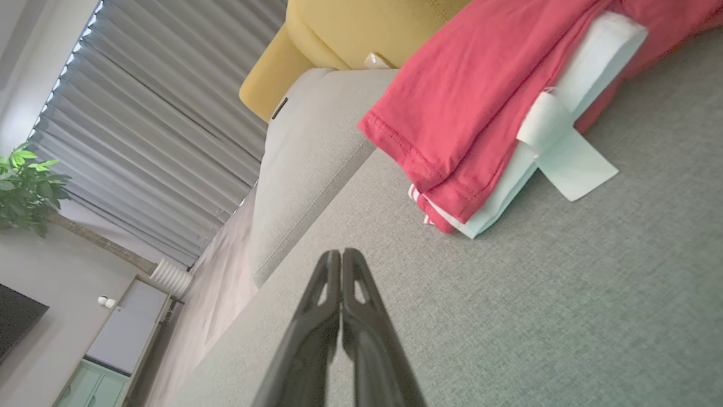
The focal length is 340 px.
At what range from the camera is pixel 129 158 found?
3.479 m

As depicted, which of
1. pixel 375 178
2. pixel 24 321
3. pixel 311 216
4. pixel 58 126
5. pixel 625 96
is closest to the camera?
pixel 625 96

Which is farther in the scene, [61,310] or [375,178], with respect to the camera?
[61,310]

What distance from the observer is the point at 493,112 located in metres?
0.202

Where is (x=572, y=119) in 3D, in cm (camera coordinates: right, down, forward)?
(10.7, -4.3, 18.5)

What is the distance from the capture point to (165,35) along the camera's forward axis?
3198 millimetres

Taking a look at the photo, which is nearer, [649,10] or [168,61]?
[649,10]

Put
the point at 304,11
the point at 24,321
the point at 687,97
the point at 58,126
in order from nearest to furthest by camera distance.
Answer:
the point at 687,97
the point at 304,11
the point at 24,321
the point at 58,126

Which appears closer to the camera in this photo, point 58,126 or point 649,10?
point 649,10

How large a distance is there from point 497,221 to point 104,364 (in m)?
2.713

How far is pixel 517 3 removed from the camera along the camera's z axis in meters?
0.226

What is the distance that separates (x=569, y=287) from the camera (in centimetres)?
15.6

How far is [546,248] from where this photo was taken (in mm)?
175

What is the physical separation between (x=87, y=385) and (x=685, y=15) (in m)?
2.719

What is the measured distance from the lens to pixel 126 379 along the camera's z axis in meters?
2.042

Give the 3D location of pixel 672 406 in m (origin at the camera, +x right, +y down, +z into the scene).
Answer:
(0.103, 0.067, 0.110)

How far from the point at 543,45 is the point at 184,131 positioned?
3.901 meters

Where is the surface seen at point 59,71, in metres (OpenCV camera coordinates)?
(-2.843, -1.256, 3.085)

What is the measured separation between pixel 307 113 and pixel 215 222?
126.61 inches

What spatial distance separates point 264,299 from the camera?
1.354ft

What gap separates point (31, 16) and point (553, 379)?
4210 mm

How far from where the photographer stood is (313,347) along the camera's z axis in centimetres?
6.9

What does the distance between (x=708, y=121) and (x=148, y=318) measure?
10.385 feet
